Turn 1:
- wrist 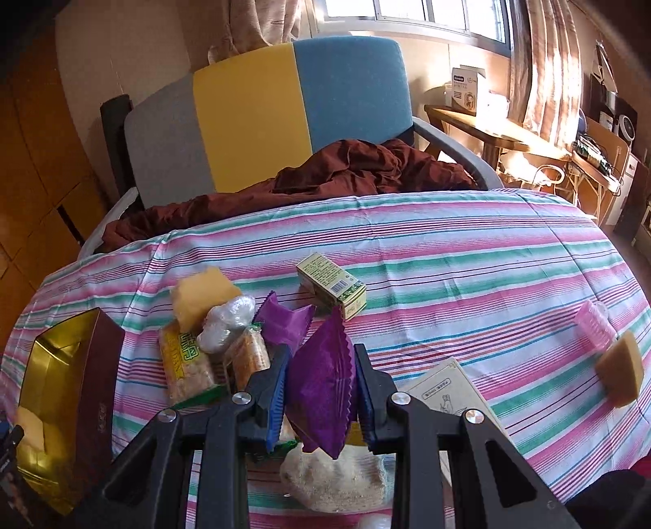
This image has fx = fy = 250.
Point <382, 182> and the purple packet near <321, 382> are 50 cm apart.
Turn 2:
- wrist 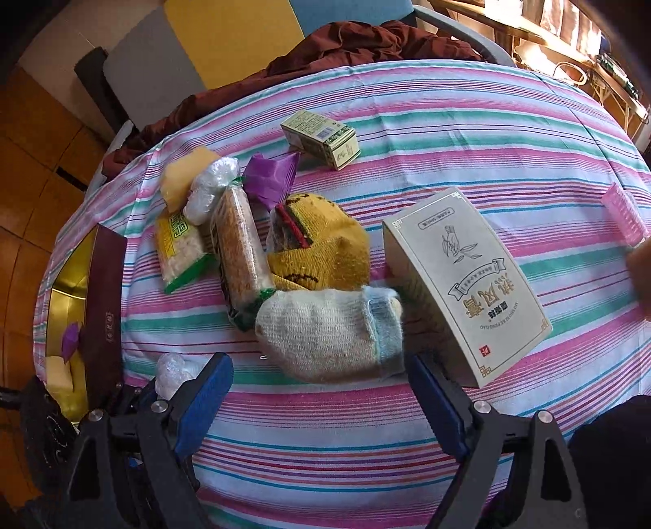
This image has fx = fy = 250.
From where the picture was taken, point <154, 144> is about 38 cm away.
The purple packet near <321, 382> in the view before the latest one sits 9 cm from the camera.
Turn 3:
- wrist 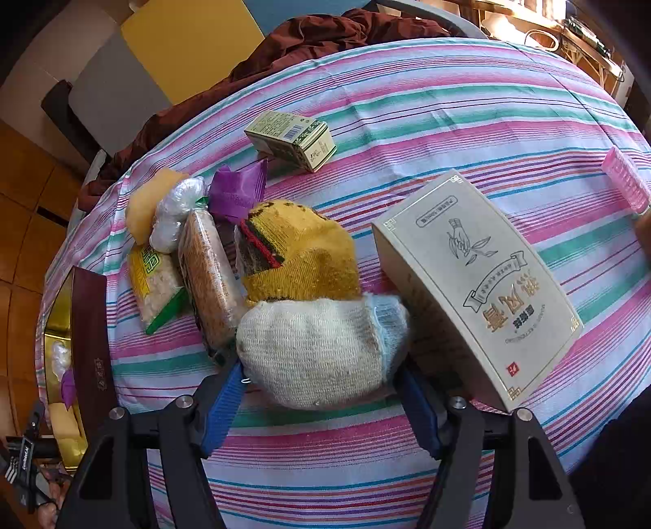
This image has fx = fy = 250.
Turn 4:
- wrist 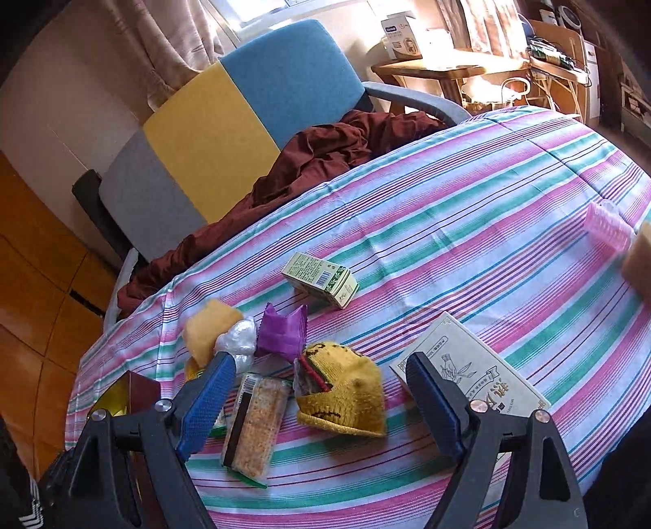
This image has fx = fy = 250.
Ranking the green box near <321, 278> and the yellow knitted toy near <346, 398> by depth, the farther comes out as the green box.
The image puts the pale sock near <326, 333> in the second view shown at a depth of 11 cm.
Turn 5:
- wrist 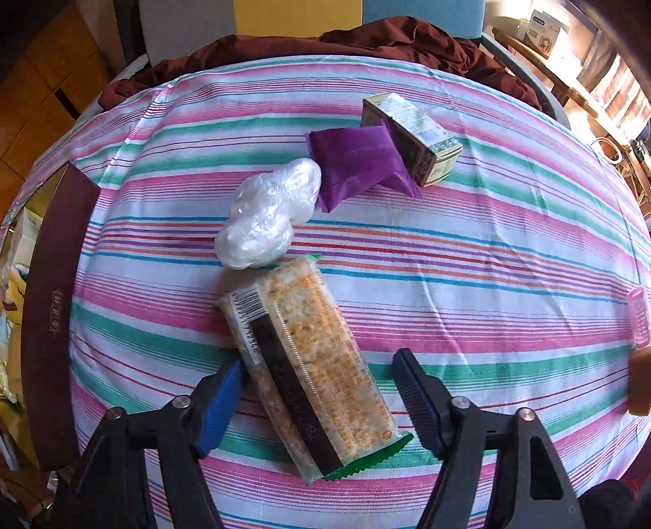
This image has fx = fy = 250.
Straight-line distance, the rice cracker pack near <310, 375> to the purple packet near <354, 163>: 10 cm.
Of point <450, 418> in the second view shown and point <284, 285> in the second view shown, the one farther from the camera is point <284, 285> in the second view shown.
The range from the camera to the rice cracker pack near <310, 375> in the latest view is 10 cm.
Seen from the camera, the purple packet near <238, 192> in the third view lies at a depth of 15 cm.
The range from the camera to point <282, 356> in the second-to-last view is 21 cm.
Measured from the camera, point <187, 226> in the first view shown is 41 cm away.
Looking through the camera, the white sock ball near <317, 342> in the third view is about 9 cm away.
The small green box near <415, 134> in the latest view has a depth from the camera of 12 cm.
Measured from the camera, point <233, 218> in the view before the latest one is 41 cm away.
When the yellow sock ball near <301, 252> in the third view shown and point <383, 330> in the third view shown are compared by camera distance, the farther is the yellow sock ball near <301, 252> in the third view shown.
